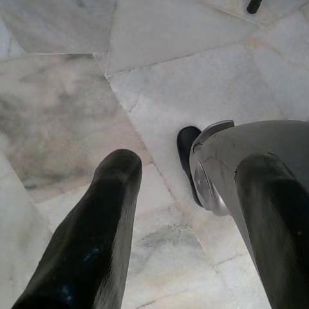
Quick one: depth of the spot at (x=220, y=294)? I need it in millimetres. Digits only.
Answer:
621
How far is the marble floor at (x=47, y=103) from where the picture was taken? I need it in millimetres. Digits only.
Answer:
594
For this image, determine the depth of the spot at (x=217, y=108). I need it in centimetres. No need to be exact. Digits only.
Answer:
57
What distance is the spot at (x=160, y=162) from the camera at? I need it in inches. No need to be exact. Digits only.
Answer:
23
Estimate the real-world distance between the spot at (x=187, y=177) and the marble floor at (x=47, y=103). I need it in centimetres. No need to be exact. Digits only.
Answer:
36
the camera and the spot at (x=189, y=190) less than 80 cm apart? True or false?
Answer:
True
